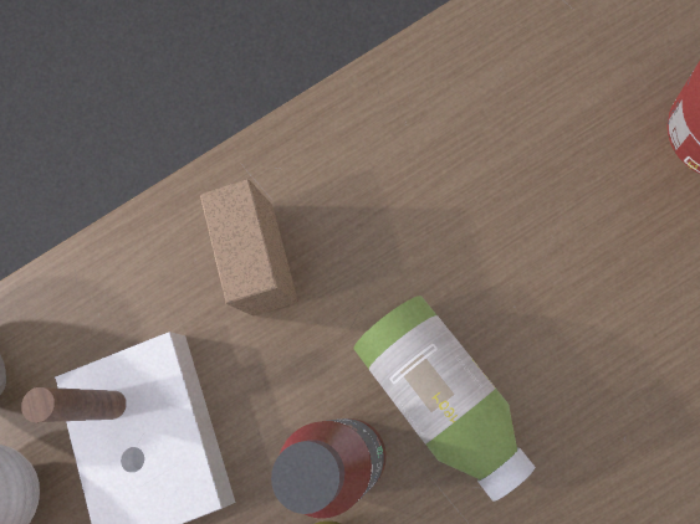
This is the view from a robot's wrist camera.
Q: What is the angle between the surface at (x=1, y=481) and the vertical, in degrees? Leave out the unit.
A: 26
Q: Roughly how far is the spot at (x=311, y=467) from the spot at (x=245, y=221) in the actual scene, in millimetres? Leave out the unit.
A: 157
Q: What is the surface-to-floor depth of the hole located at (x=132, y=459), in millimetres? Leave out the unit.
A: 13
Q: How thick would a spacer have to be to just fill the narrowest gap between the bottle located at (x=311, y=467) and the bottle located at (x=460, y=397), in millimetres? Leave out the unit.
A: 21
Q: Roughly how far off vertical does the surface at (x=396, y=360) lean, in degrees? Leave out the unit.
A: 68
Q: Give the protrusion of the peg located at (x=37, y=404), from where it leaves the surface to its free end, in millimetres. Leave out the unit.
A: 69
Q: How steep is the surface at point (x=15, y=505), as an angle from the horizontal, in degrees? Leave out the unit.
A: 77
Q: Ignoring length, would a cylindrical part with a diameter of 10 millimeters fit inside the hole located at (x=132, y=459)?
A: Yes
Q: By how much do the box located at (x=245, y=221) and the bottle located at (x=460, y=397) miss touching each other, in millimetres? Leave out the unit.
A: 53
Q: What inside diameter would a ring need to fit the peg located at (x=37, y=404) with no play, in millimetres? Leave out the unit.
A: 17
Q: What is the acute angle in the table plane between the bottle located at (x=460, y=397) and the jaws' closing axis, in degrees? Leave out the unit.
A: 53
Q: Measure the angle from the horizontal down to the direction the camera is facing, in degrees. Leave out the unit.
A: 74
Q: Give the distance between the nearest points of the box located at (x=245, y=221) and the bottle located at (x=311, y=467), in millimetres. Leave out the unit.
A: 79
